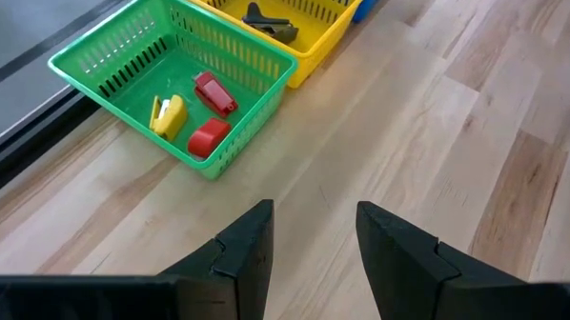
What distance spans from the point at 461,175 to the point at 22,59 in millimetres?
1776

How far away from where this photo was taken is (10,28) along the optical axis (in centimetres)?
147.4

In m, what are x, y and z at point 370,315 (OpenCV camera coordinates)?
(0.057, 0.105, 0.204)

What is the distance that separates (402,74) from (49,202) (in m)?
0.328

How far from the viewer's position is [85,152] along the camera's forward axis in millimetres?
257

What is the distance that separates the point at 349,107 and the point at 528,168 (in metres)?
0.162

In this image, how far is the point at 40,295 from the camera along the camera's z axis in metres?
0.034

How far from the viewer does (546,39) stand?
335mm

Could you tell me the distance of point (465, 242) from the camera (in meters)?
0.228

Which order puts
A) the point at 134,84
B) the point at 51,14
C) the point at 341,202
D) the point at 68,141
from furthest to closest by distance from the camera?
the point at 51,14
the point at 134,84
the point at 68,141
the point at 341,202

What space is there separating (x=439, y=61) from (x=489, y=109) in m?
0.069

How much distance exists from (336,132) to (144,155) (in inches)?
6.46

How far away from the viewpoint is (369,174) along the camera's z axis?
0.253m

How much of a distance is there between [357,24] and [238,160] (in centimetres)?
20.7

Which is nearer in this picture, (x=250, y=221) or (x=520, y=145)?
(x=250, y=221)

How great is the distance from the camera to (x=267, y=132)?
270mm

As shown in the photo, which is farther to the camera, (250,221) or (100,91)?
(100,91)

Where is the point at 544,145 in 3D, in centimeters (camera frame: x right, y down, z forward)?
(23.3, -1.3, 27.1)

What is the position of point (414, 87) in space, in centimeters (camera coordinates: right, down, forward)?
(12.6, -7.1, 29.9)

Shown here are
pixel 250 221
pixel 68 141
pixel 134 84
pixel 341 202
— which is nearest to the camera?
pixel 250 221

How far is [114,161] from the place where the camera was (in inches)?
9.99

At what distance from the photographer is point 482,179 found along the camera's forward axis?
0.254 m

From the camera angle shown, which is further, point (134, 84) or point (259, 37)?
point (134, 84)
